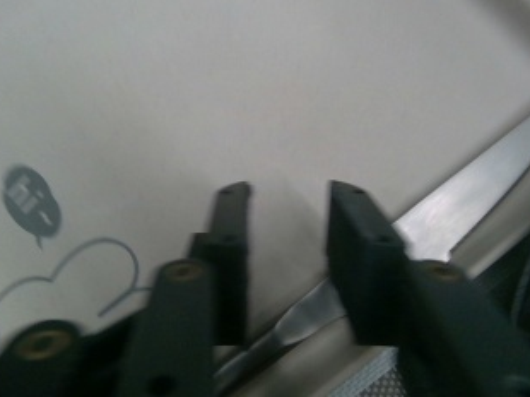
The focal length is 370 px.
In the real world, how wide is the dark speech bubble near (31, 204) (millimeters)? Around 18 millimeters across.
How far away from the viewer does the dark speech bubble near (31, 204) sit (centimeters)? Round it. 14 centimeters.
